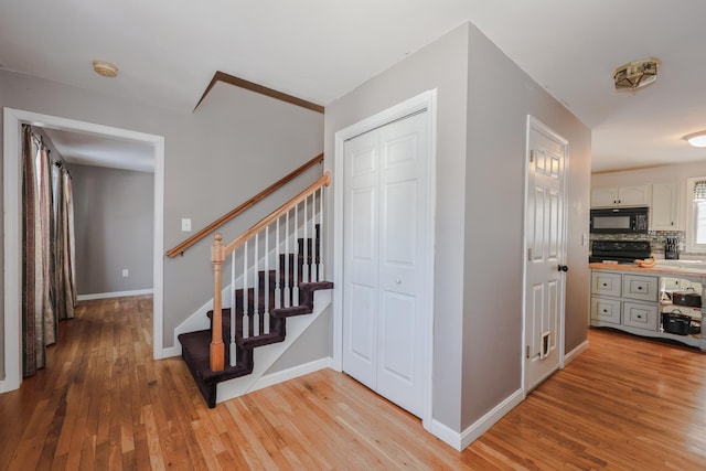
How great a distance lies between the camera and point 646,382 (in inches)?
98.3

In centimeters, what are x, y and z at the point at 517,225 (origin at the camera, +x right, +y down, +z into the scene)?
(112, -7, 209)

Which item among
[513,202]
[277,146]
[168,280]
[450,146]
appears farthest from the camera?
[277,146]

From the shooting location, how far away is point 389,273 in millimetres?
2141

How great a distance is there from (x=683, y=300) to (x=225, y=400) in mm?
4720

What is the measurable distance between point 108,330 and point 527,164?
15.3ft

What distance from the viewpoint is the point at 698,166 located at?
423 cm

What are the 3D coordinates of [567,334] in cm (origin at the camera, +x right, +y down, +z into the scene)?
(197, 91, 283)

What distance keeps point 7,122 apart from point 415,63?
2.89 meters

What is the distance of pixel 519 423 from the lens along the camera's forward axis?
1.93 meters

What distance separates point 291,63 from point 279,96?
136 cm

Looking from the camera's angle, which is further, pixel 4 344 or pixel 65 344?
pixel 65 344

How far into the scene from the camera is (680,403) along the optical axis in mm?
2184

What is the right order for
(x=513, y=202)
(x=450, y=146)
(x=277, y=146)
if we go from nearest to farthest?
(x=450, y=146), (x=513, y=202), (x=277, y=146)

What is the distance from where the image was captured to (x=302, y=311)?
7.94 ft

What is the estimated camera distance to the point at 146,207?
5.66m

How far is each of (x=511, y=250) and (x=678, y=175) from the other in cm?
440

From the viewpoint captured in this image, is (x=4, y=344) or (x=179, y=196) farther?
(x=179, y=196)

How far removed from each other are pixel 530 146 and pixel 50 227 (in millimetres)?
4512

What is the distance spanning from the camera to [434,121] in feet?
5.94

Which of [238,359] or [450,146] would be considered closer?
[450,146]

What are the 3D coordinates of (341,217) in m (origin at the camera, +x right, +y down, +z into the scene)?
(-0.10, -0.15, 2.56)

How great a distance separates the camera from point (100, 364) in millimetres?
2689
